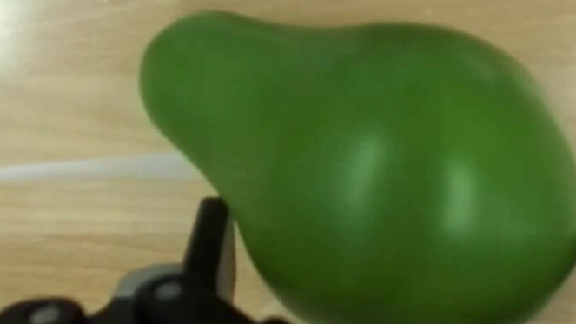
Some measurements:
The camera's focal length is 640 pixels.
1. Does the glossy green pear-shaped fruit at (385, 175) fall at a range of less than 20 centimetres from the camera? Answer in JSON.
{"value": true}
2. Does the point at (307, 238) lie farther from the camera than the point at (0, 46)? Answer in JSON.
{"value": false}
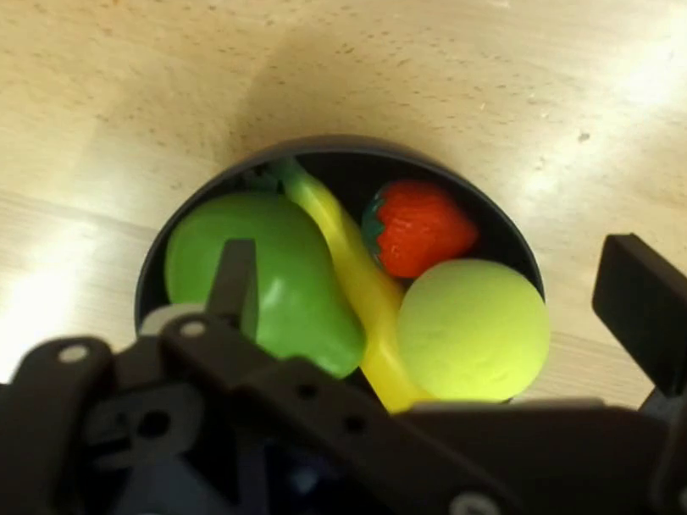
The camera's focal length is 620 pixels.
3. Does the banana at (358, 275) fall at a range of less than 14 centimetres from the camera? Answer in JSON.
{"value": false}
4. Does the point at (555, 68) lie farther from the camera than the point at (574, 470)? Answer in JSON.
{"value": true}
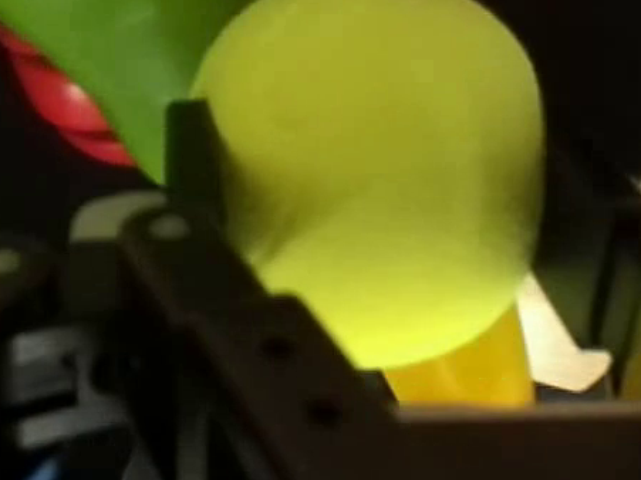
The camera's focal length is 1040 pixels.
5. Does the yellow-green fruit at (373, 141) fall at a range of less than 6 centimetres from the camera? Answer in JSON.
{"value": false}
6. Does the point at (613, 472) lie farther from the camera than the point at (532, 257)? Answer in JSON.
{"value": false}
